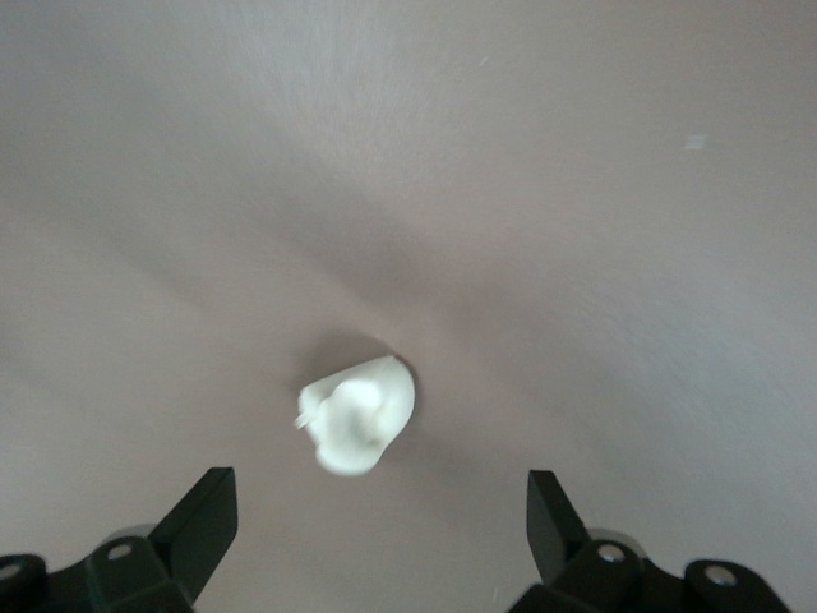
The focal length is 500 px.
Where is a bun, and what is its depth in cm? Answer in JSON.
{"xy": [359, 410], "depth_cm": 23.2}
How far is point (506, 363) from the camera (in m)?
0.254
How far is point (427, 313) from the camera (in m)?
0.251
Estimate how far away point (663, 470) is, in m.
0.261
